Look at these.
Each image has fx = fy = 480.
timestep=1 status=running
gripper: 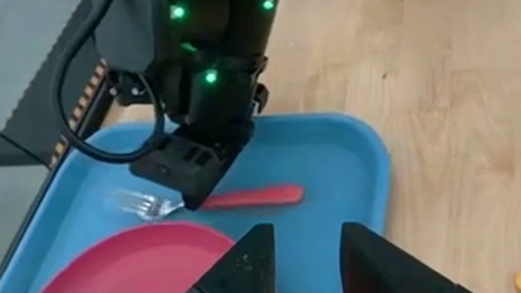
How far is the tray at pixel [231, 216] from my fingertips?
0.324 m
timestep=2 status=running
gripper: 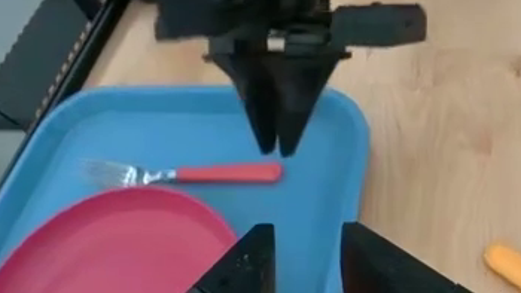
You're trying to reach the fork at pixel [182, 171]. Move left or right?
left
